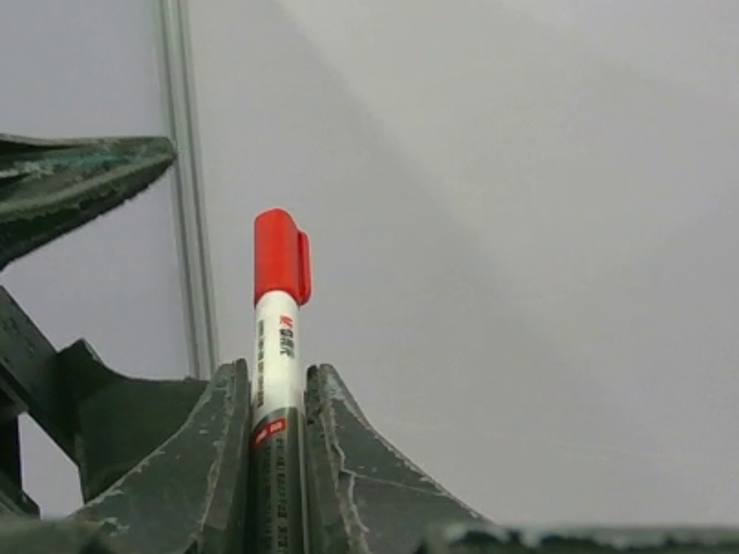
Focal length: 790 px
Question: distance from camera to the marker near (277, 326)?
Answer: Approximately 16.3 cm.

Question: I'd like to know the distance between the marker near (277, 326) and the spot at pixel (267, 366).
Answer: I get 1.6 cm.

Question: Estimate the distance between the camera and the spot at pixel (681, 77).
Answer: Its depth is about 68.7 cm.

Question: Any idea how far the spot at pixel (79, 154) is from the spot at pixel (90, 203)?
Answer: I get 1.8 cm.

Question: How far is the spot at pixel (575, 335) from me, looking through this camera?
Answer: 76.7 cm or so.

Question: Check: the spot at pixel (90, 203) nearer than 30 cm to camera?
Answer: yes

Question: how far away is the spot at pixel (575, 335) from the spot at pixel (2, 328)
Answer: I'd say 60.5 cm.

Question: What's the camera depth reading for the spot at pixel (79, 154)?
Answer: The depth is 17.9 cm.

